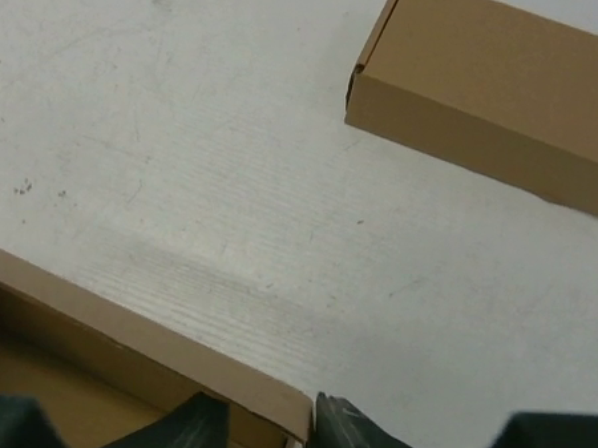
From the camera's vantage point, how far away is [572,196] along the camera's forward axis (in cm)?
31.7

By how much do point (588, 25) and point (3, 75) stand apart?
42.1 cm

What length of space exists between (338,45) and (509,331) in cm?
21.6

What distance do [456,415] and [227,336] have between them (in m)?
0.127

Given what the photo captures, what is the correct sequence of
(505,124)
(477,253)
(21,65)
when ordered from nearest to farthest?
(505,124)
(477,253)
(21,65)

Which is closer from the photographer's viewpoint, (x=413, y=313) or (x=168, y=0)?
(x=413, y=313)

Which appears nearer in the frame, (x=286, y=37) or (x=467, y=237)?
(x=467, y=237)

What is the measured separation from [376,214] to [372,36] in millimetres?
107

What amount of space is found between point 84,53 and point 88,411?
0.786 ft

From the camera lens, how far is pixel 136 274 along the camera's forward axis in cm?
30.3

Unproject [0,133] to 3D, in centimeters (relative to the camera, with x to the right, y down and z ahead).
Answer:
(-19.9, -6.0, 33.3)

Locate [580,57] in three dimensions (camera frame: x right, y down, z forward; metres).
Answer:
(0.165, -0.097, 0.307)

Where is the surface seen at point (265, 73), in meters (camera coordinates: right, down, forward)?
(-0.024, -0.104, 0.356)

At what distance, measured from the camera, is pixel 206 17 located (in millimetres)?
371

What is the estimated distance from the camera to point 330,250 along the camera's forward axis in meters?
0.312

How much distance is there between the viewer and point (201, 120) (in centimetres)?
34.1

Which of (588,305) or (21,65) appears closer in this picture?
(588,305)

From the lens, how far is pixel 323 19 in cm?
37.4

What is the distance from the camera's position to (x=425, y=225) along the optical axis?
321 millimetres

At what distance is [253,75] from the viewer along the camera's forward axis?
35.5 cm

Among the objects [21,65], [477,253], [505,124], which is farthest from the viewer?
[21,65]

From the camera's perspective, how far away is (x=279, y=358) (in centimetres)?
29.0

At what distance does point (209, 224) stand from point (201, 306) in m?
0.050
